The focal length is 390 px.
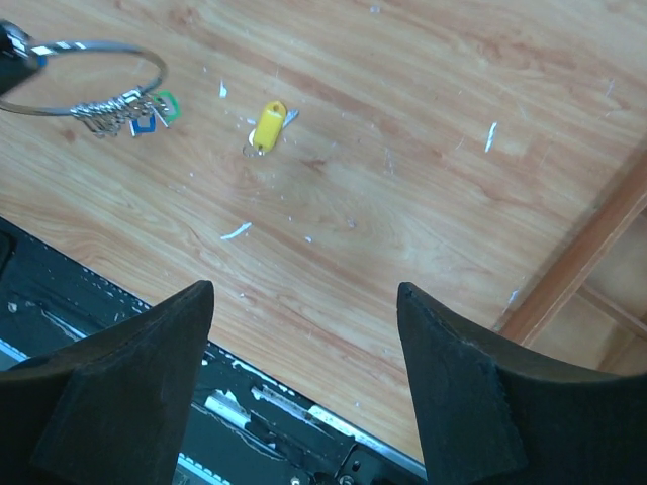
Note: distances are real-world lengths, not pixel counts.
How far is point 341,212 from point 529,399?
317 millimetres

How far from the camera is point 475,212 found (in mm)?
352

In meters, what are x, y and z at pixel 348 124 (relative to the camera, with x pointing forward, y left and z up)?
(0.365, -0.026, 0.107)

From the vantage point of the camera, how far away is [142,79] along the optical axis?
393 millimetres

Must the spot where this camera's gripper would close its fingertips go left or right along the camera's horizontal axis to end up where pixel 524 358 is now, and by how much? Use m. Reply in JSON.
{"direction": "right", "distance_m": 0.047}

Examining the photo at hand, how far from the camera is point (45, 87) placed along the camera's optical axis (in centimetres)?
41.0

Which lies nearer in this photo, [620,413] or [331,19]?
[620,413]

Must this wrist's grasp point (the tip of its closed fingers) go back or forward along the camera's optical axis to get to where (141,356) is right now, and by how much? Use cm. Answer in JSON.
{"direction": "back", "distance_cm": 5.9}

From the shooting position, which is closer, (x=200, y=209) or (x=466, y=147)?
(x=466, y=147)

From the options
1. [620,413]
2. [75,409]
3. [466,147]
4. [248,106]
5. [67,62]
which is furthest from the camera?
[67,62]

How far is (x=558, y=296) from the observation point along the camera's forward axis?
302 millimetres

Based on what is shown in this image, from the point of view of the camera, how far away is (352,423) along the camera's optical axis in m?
0.377

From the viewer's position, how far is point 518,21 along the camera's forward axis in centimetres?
34.0

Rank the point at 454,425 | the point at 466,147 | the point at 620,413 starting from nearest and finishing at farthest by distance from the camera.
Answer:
the point at 620,413, the point at 454,425, the point at 466,147

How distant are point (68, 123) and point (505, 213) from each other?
1.459 feet

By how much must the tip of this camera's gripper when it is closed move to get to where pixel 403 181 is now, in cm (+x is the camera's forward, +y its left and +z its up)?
(21.1, -8.3, 7.3)

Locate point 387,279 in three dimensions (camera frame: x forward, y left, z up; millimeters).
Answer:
(366, -62, -37)

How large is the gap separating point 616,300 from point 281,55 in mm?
372

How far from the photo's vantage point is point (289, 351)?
38.3cm

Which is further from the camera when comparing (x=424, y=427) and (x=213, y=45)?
(x=213, y=45)

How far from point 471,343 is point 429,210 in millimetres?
283

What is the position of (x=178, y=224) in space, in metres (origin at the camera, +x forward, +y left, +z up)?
(0.394, 0.143, 0.015)

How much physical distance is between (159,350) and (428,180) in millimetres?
304

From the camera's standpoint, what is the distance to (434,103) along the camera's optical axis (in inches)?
13.92

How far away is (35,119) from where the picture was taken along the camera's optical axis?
41.4 centimetres

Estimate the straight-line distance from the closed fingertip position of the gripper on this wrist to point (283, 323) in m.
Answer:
0.244

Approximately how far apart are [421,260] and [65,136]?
0.385 metres
